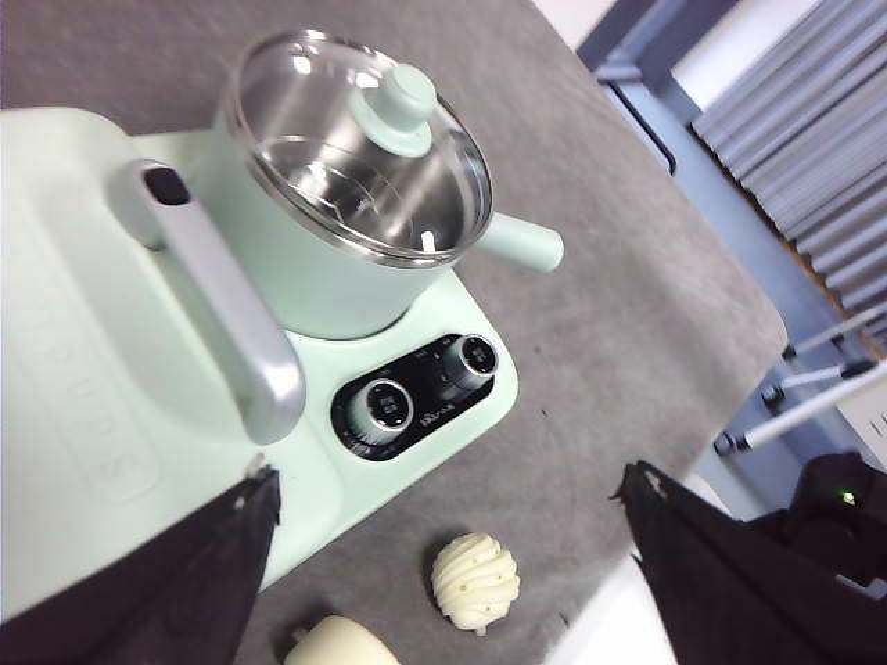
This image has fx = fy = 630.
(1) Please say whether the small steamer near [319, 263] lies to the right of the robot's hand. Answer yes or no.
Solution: No.
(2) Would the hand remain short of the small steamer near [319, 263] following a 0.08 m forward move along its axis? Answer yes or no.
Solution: Yes.
